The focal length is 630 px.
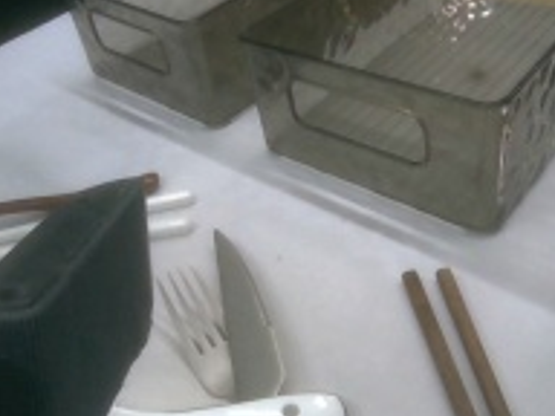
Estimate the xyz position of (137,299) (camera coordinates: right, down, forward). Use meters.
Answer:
(-0.019, 0.013, 0.090)

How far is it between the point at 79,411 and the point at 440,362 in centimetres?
20.1

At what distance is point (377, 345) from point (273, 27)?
18.6 cm

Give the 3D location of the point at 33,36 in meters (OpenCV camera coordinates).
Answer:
(-0.219, -0.156, 0.570)

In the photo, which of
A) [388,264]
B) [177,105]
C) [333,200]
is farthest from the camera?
[177,105]

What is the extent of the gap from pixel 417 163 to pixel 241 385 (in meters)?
0.13

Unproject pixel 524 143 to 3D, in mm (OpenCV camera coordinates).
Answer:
(114, -30, 283)

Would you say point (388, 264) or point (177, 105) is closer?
point (388, 264)

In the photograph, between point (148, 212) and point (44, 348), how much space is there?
297 millimetres

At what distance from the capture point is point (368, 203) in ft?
1.08

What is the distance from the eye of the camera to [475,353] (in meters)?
0.25

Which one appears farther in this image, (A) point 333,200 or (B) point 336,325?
(A) point 333,200

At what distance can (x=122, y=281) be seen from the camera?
0.09 meters

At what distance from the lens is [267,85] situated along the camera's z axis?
0.34 meters

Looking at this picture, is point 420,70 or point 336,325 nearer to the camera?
point 336,325

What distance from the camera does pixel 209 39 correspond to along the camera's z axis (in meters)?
0.37

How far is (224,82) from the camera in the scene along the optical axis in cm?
39.6

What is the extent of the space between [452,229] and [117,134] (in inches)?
9.23

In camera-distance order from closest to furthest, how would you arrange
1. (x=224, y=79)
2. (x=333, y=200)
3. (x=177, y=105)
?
(x=333, y=200)
(x=224, y=79)
(x=177, y=105)

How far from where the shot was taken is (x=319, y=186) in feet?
1.15

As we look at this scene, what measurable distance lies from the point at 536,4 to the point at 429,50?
0.10 m

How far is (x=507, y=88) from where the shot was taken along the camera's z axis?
0.38 meters

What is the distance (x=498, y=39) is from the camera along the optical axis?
0.43 meters
